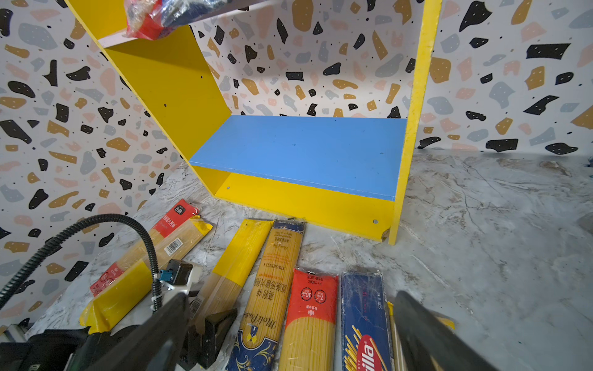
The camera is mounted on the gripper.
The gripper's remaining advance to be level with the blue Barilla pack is 12 cm.
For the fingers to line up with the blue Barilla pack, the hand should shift 11 cm right.
